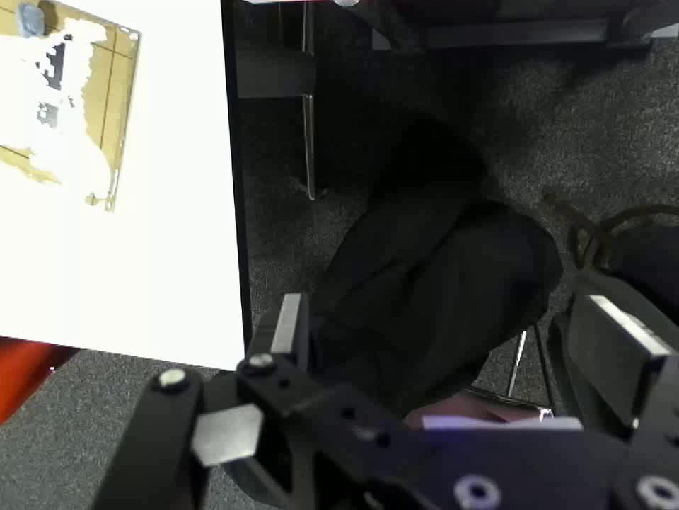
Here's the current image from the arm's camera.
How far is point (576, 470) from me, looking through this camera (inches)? The range from the camera to point (576, 470) is 3.4 in.
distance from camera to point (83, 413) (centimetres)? The camera sees point (83, 413) at a depth of 191.4 cm.
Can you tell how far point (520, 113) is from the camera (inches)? The camera is separated from point (520, 113) by 50.8 in.
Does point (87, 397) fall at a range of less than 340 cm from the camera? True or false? True
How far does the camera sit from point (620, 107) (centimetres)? In this image, the depth of point (620, 107) is roughly 124.1 cm.
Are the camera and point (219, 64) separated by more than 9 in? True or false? True
